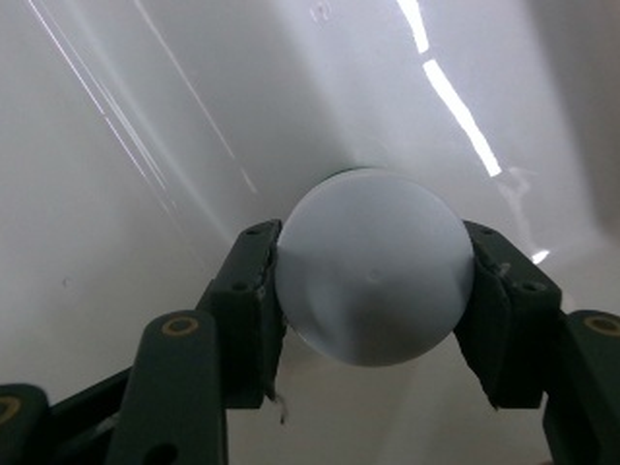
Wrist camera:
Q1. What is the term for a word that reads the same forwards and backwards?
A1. A palindrome

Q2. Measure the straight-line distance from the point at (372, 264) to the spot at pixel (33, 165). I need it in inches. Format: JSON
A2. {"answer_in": 4.7}

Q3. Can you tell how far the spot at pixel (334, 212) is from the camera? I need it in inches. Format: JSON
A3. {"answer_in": 3.3}

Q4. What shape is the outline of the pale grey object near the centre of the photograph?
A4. The outline of the pale grey object is round.

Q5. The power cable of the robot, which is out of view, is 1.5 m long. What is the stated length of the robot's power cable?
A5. 1.5 m

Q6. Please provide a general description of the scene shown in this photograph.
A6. Two dark gripper fingers extend into view from the lower part of the photograph, with a smooth, pale grey object positioned between them. The background is a glossy, whitish surface marked by bright reflections and soft shadows.

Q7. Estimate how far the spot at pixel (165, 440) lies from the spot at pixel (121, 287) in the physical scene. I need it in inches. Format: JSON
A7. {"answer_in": 4.6}

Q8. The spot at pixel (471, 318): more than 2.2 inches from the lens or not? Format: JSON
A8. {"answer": true}

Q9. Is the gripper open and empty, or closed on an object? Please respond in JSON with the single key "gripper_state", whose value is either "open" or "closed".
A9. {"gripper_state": "closed"}

